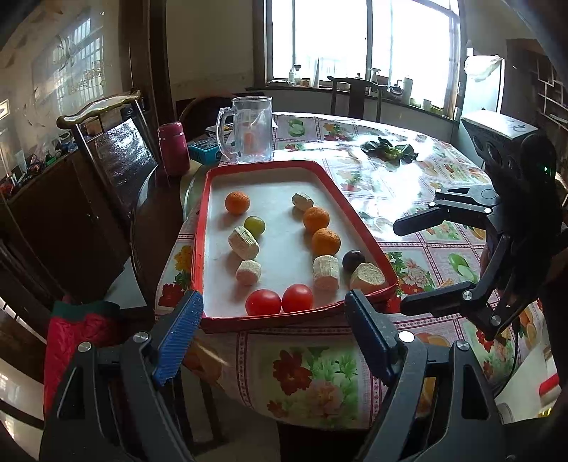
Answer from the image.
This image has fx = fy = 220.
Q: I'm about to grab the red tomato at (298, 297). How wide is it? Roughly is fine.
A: 3cm
